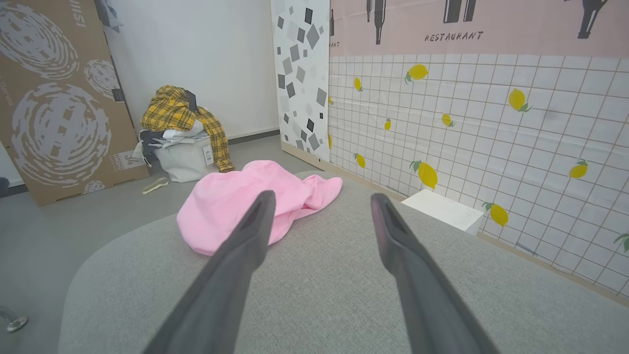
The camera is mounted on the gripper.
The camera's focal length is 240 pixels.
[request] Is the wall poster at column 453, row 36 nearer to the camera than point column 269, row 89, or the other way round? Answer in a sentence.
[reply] That would be the wall poster at column 453, row 36.
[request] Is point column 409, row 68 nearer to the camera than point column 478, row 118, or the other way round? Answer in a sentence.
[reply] That would be point column 478, row 118.
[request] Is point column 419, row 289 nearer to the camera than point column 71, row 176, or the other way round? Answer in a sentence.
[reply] That would be point column 419, row 289.
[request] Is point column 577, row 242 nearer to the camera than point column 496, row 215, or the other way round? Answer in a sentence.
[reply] That would be point column 577, row 242.
